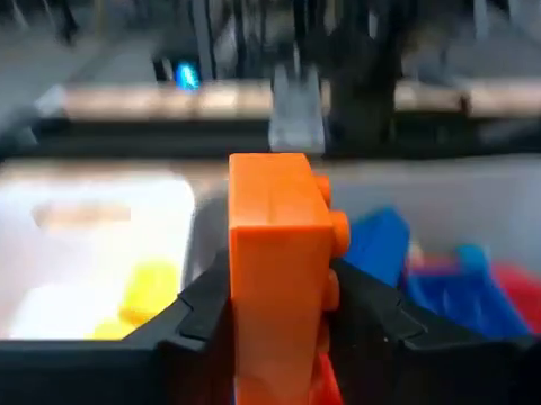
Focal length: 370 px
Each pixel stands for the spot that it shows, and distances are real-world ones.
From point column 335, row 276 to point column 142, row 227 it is 156 mm.
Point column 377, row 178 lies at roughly 199 mm from the camera.
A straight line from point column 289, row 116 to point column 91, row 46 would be 4442 mm long.
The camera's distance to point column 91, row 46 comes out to 3948 mm.
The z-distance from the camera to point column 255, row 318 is 78 mm.
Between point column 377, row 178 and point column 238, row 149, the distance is 171 mm.
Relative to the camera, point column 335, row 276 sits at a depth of 84 mm.
